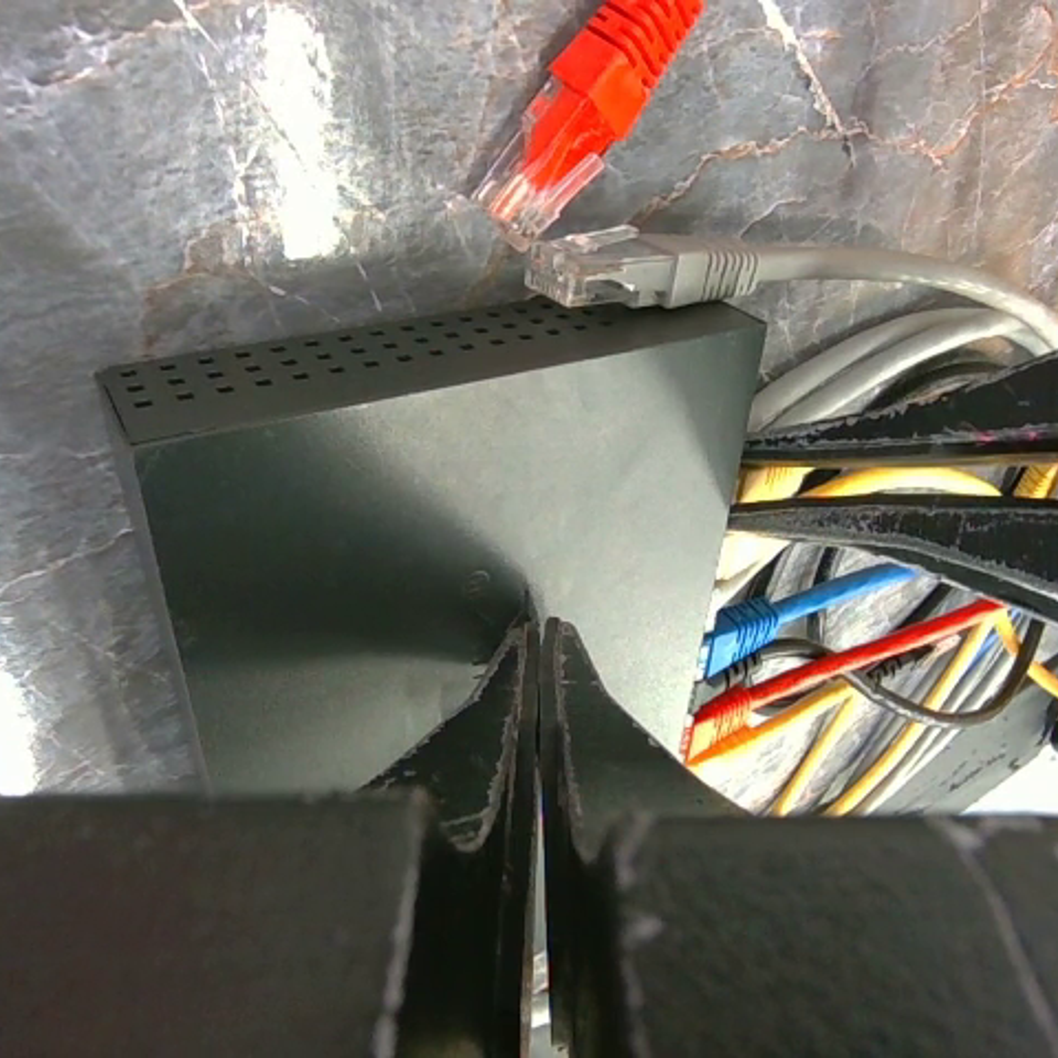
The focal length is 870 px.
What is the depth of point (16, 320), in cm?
10.6
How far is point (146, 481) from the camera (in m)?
0.099
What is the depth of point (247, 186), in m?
0.113
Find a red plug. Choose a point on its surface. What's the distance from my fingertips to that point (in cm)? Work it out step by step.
Where the fingertips would meet: pixel (538, 640), depth ~ 14.9 cm
Red plug: pixel (591, 100), depth ~ 12.1 cm
Ahead = object depth - fingertip depth = 12.1 - 14.9 = -2.8 cm
Right of the fingertips ~ 0.8 cm
Down from the fingertips ~ -7.9 cm
Total distance = sqrt(ahead**2 + right**2 + down**2) = sqrt((-2.8)**2 + 0.8**2 + (-7.9)**2) = 8.4 cm
